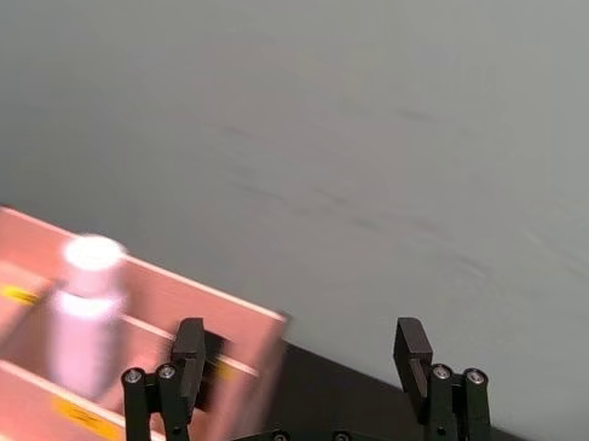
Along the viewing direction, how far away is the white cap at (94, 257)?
Looks like 29.2 centimeters.
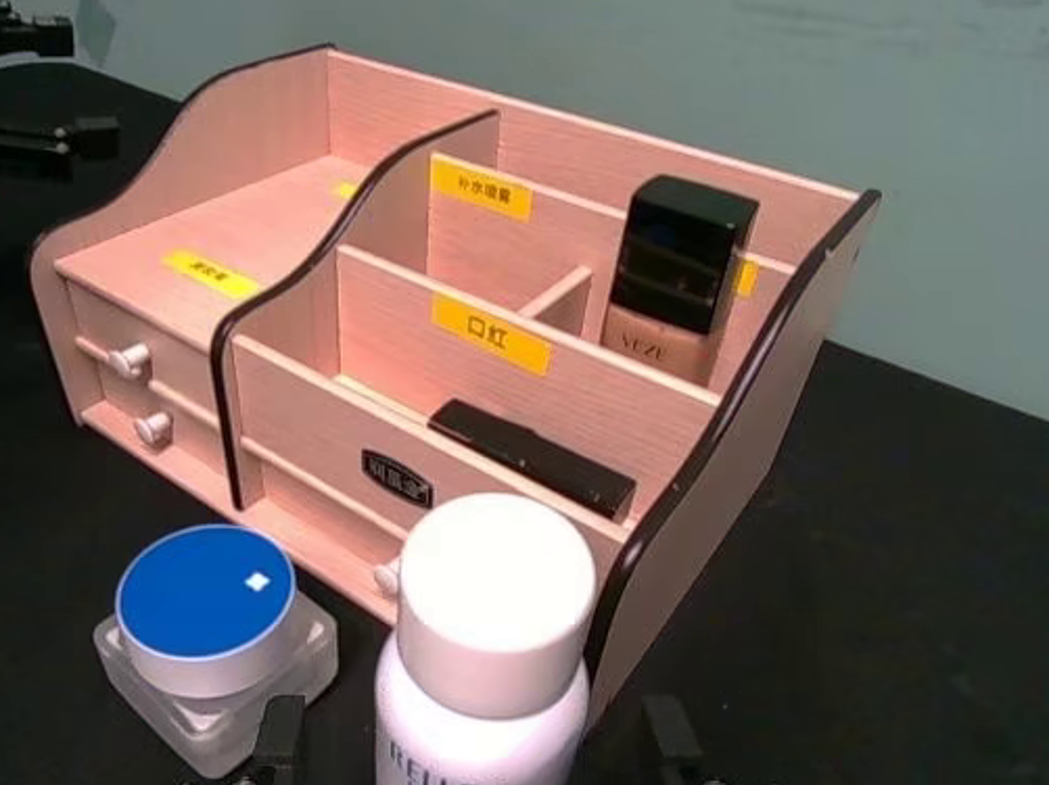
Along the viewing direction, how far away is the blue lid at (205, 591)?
Looks like 25.0 centimeters.
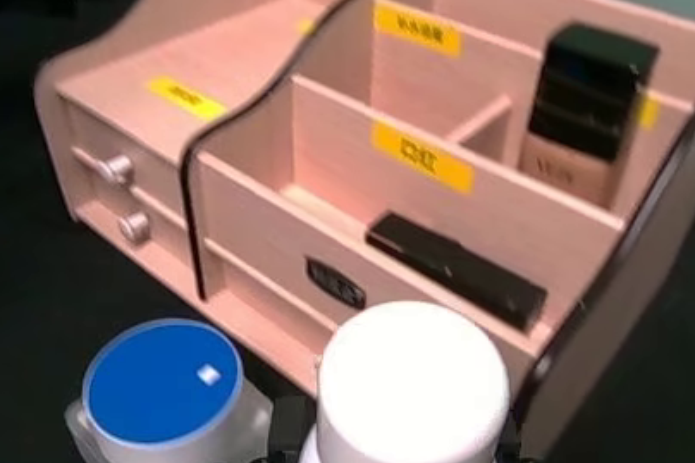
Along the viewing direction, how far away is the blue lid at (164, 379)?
Looks like 23.4 centimeters.
